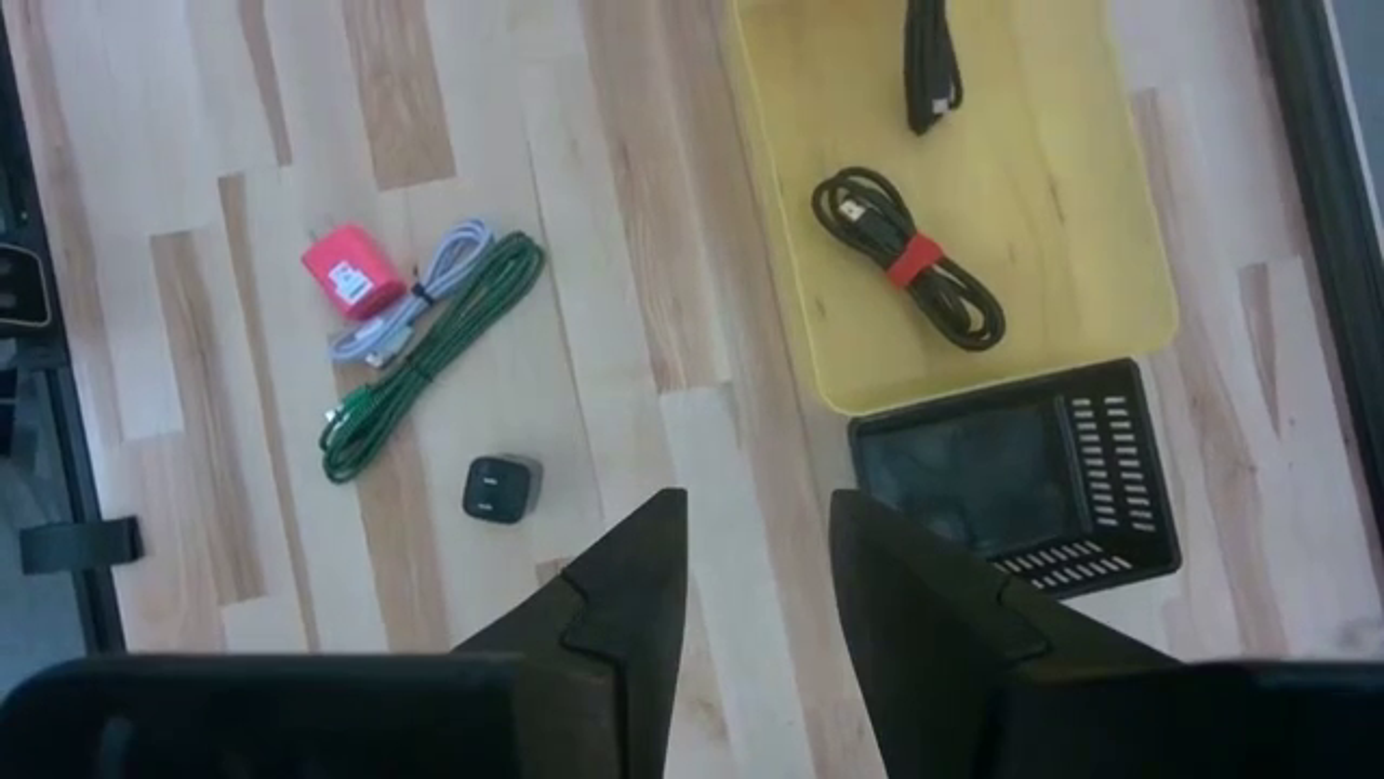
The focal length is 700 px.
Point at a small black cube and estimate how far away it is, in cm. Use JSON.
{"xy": [498, 487], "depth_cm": 35.5}
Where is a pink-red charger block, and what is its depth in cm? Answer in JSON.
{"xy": [342, 273], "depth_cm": 36.4}
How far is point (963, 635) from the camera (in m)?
0.065
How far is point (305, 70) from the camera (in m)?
0.400
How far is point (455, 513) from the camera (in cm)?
39.6
